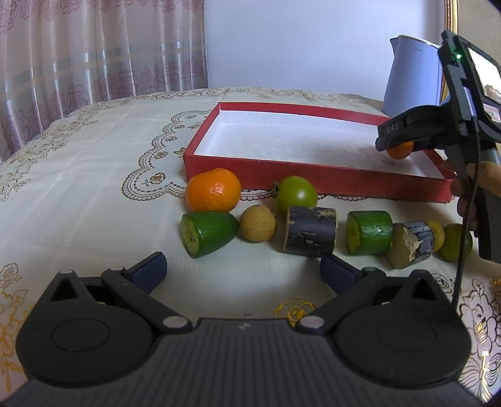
Q1. Using the usual image convention with the origin at the top-left corner, which has a smaller row index: the small yellow fruit at pixel (258, 224) or the blue electric kettle?
[1] the blue electric kettle
[2] the small yellow fruit
A1. [1]

Q2. To move the view from the blue electric kettle over to the small yellow fruit at pixel (258, 224), should the frame pan right or left?
[1] right
[2] left
A2. [2]

Q3. Starting above the blue electric kettle, does the gripper need to move right in the image to reach the green tomato at pixel (294, 191)?
[1] yes
[2] no
A3. [2]

Q4. Towing the green tomato at pixel (294, 191) and the blue electric kettle away from the lens together, is the green tomato at pixel (294, 191) the trailing one?
[1] yes
[2] no
A4. [1]

Q5. Would an on-camera flash light the green tomato at pixel (294, 191) more strongly than the blue electric kettle?
[1] no
[2] yes
A5. [2]

